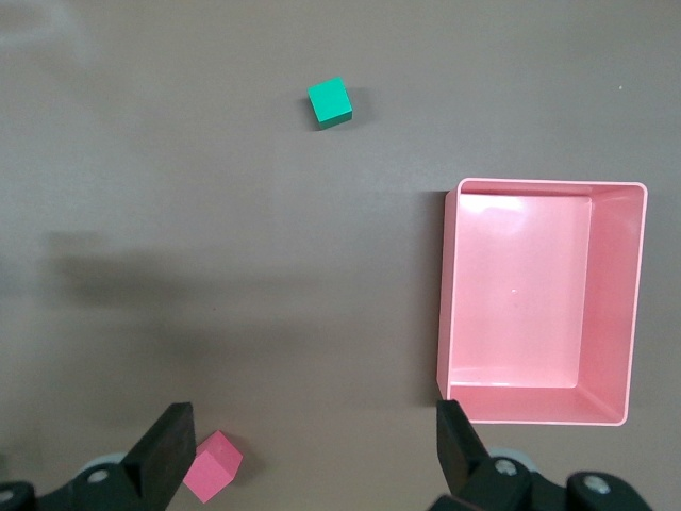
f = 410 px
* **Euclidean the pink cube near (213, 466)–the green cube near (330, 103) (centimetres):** 53.4
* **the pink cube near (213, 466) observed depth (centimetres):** 58.4
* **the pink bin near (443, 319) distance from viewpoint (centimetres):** 60.6
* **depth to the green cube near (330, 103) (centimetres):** 55.2
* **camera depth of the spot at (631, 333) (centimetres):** 52.7
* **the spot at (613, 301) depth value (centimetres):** 56.1
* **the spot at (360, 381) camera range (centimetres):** 63.8
